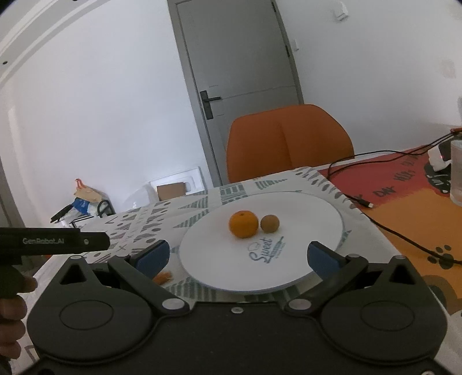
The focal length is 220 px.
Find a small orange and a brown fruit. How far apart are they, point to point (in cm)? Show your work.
Small orange: pixel (244, 221), depth ≈ 30.5 cm
Brown fruit: pixel (270, 223), depth ≈ 30.5 cm
Offset in the image plane ≈ 3.7 cm
Depth offset = 30.5 - 30.5 = 0.0 cm
Distance = √(offset in the image plane² + depth offset²) = √(3.7² + 0.0²) = 3.7 cm
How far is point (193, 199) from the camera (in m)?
0.526
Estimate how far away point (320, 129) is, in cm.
76.6
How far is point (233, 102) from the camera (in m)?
1.621
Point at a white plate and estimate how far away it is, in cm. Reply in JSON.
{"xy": [262, 263], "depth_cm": 25.5}
